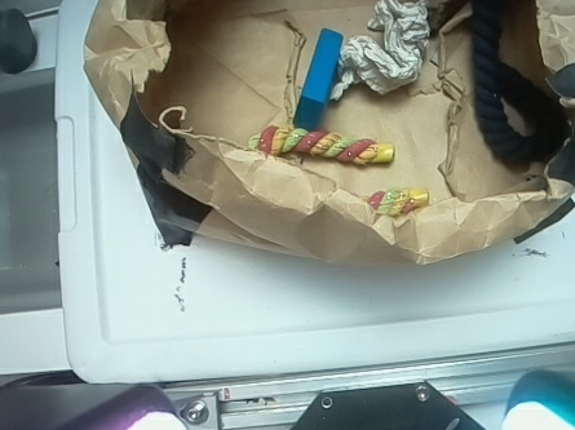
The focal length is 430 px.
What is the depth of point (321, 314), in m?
0.285
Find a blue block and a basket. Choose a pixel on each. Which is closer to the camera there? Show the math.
Blue block: pixel (321, 78), depth ~ 25.3 cm
Basket: pixel (366, 221), depth ~ 17.7 cm
Compare the depths: 17.7 < 25.3
Answer: basket
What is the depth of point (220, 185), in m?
0.185
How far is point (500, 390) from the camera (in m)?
0.280
